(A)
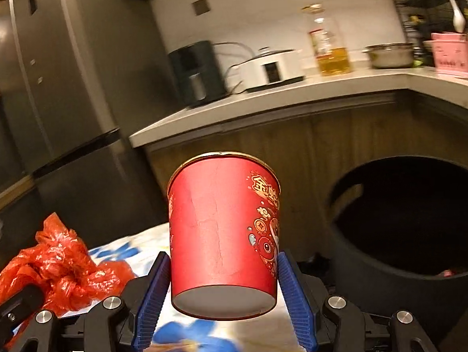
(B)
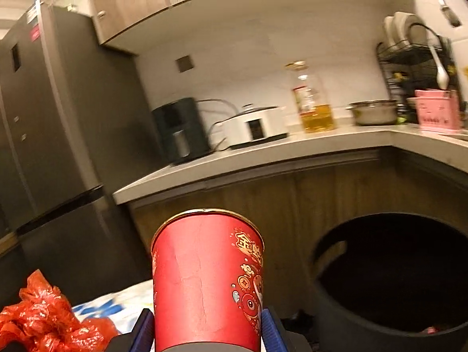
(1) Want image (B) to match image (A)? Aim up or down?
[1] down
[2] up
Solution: 1
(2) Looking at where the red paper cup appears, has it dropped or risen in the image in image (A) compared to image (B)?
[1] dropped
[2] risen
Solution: 2
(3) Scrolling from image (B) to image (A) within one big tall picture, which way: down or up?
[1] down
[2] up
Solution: 1
